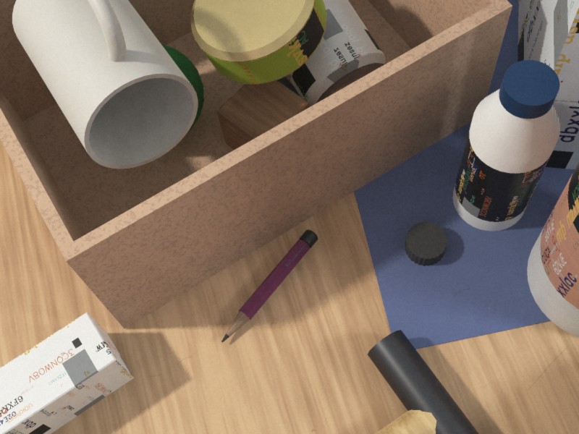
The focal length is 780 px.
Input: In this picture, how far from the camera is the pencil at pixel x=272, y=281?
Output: 520mm
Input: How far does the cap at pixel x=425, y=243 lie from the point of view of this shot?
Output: 521mm
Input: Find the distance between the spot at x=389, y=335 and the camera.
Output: 481mm
